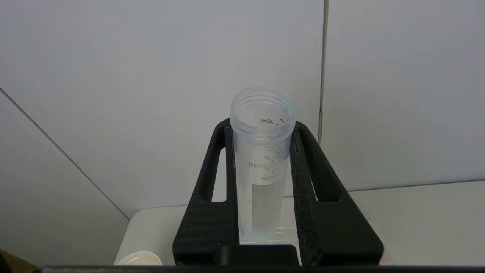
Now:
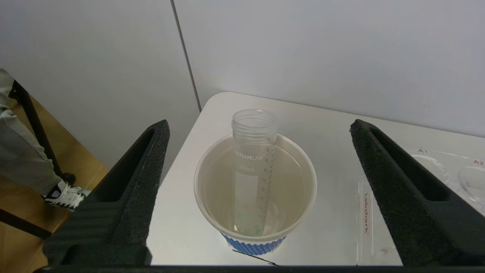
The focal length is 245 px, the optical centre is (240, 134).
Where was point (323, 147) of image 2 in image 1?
hidden
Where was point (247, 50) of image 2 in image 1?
[144, 189]
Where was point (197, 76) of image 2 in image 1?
[122, 206]
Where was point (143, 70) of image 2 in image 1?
[86, 210]
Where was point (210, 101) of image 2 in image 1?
[134, 221]
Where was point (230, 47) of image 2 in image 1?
[134, 189]
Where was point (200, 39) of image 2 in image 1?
[114, 189]
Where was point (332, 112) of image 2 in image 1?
hidden
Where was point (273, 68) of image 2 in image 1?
[165, 193]
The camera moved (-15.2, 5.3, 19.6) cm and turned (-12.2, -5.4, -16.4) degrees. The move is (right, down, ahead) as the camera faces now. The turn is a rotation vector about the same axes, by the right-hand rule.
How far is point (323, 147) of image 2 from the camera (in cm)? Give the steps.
Same point in image 1: hidden, so can't triangulate
Depth ≈ 29.1 cm
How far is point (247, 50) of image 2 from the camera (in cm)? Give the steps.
Same point in image 1: (144, 189)
Lens distortion: small
With the camera's turn undone = (144, 189) rotated by (12.2, 5.4, 16.4) degrees = (167, 111)
Parallax in x = 167 - 247 = -80 px
Pixels from centre = 167 - 240 = -73 px
Depth = (focal length * move right - pixels from centre * move ahead) / parallax = (245 * (-15.2) - (-73) * 19.6) / (-80) = (-3724 - (-1430.8)) / (-80) = -2293.2 / (-80) = 28.7 cm
